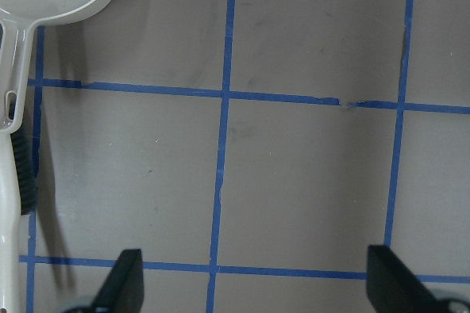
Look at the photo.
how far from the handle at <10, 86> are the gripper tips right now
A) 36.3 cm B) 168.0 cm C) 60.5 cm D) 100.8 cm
A
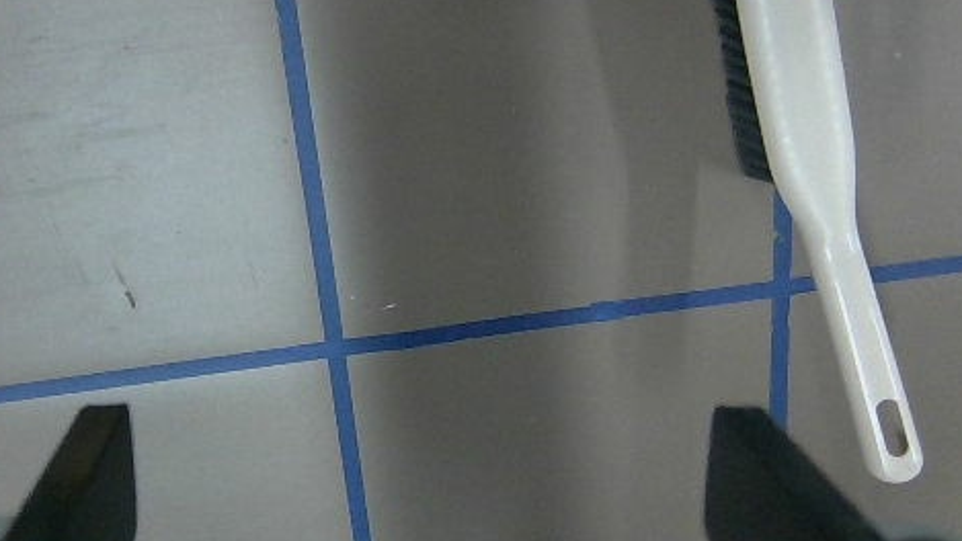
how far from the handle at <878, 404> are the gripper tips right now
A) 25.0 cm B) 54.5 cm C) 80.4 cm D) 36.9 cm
D
